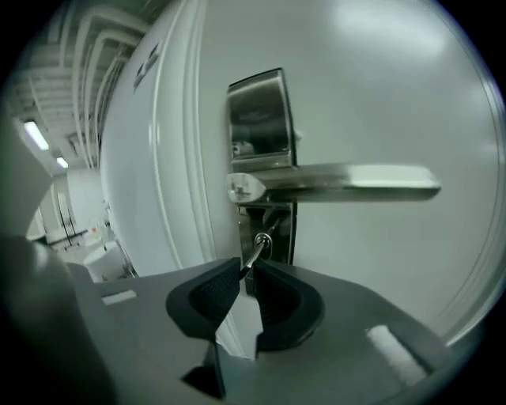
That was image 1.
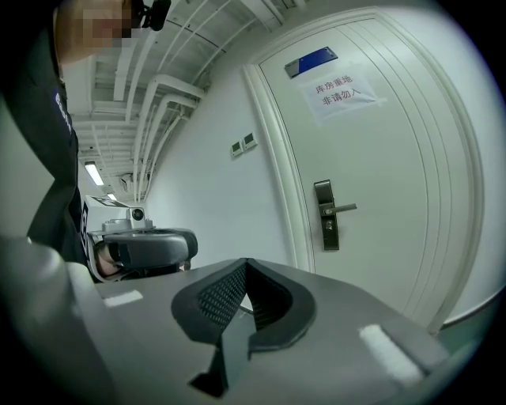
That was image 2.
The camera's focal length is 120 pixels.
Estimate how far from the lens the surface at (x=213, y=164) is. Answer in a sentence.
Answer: It's about 36.9 inches away.
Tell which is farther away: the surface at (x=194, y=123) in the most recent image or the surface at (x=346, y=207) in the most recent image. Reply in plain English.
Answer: The surface at (x=194, y=123) in the most recent image, I'd say.
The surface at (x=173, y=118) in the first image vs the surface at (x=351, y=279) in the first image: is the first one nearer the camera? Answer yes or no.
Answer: no
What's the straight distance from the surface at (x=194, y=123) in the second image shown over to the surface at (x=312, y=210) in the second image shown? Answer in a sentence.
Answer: The distance is about 52.9 inches.
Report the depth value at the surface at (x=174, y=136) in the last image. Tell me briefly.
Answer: Estimated at 55.5 inches.
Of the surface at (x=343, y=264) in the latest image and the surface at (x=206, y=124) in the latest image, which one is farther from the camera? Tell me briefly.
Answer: The surface at (x=206, y=124) in the latest image, by depth.
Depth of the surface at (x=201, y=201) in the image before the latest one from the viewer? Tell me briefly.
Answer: Roughly 7.0 inches.
